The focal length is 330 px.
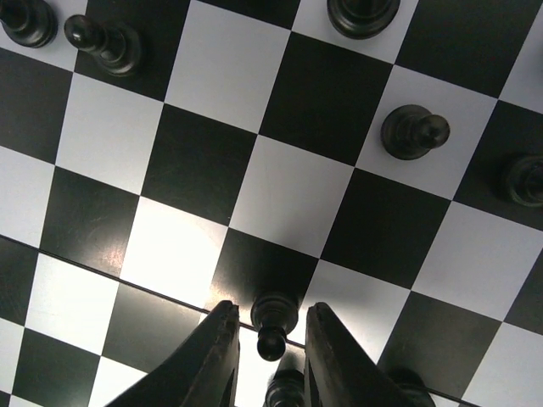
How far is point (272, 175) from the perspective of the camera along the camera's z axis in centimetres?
10.5

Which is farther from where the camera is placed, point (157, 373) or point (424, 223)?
point (424, 223)

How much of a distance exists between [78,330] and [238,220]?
0.248 feet

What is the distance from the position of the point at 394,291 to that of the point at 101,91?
0.378ft

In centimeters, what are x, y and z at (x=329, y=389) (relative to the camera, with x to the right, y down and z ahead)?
(1.1, 3.5, 6.1)

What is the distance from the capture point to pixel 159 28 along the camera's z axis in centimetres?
10.1

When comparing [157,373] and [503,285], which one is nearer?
[157,373]

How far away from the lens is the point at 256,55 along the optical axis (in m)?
0.10

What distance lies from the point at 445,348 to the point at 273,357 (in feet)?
0.20

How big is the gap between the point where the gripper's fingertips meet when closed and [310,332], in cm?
1.3

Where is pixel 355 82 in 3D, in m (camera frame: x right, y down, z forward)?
(0.025, -0.035, 0.098)

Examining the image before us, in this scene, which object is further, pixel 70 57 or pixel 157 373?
pixel 70 57

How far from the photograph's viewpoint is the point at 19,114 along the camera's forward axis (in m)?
0.11

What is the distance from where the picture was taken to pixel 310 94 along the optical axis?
0.327ft

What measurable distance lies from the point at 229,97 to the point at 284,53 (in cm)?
2.1

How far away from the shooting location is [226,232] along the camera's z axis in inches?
4.34

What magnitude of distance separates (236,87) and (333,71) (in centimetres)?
2.9

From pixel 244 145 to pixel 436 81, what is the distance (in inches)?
2.34

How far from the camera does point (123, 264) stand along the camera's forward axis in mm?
116

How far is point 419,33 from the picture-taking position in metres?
0.09

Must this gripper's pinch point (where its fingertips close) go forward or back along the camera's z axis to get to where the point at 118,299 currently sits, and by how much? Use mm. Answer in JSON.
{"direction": "forward", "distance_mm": 23}

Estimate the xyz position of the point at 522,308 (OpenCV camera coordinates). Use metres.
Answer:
(0.081, 0.034, 0.105)

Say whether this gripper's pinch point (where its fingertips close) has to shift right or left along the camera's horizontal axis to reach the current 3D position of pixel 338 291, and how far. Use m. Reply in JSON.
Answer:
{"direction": "right", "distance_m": 0.021}

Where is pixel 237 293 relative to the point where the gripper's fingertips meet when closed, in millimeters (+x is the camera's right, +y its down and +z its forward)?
(-13, -1, 18)

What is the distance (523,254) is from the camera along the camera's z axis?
4.03 inches
